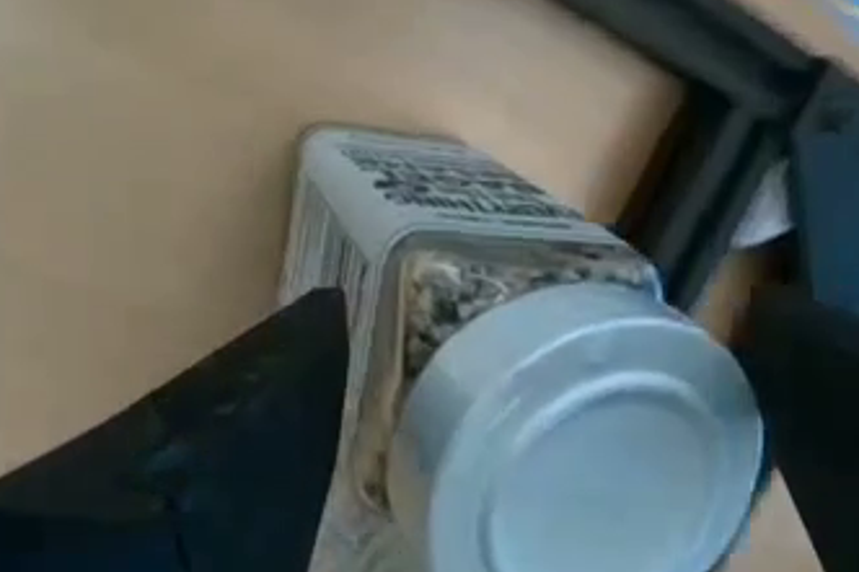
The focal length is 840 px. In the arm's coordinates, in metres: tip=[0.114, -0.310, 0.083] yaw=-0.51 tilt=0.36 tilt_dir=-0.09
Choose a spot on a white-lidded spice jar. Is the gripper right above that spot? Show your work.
White-lidded spice jar: pixel (578, 464)
Spot straight below the gripper: (542, 339)
Gap right in the picture: about -0.002 m
Gap up in the picture: about -0.009 m
Picture right, in the arm's axes = (cos(yaw), sin(yaw)) = (cos(-0.51), sin(-0.51)) = (0.873, -0.488)
Picture up, in the arm's axes = (-sin(yaw), cos(yaw)) = (0.488, 0.873)
Move = gap right * picture right + gap up * picture up = -0.002 * (0.873, -0.488) + (-0.009) * (0.488, 0.873) = (-0.006, -0.007) m
Target = tip + move = (0.114, -0.310) + (-0.006, -0.007) = (0.108, -0.317) m
Length of the move = sqrt((-0.006)^2 + (-0.007)^2) = 0.009 m
Lined up (within 0.02 m)? 0.009 < 0.02, so yes
